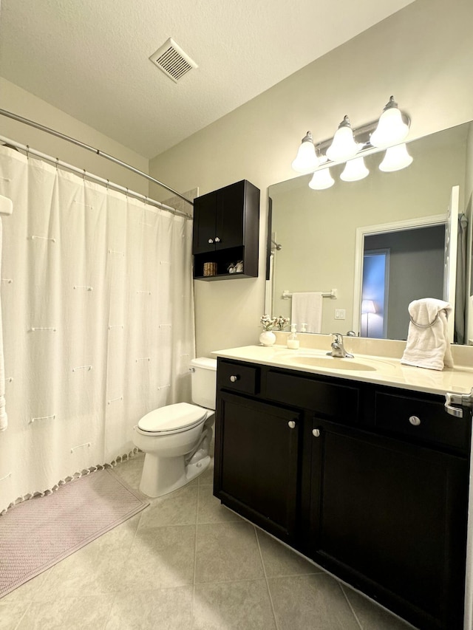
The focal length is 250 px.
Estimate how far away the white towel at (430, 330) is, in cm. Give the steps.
Opposite edges: (427, 298), (427, 369)
Physical size ≈ 31.7 cm
Size in the image = 369 − 298 = 71 px
Depth = focal length × physical size ÷ size in the image = 250 × 31.7 ÷ 71 = 111.6 cm
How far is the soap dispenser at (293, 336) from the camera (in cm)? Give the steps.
Opposite edges: (293, 323), (293, 349)
Physical size ≈ 16.8 cm
Size in the image = 349 − 323 = 26 px
Depth = focal length × physical size ÷ size in the image = 250 × 16.8 ÷ 26 = 161.5 cm
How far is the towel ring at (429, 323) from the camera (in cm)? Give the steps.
Opposite edges: (409, 322), (447, 315)
Physical size ≈ 17.1 cm
Size in the image = √((447 − 409)² + (322 − 315)²) = 39 px
Depth = focal length × physical size ÷ size in the image = 250 × 17.1 ÷ 39 = 109.6 cm
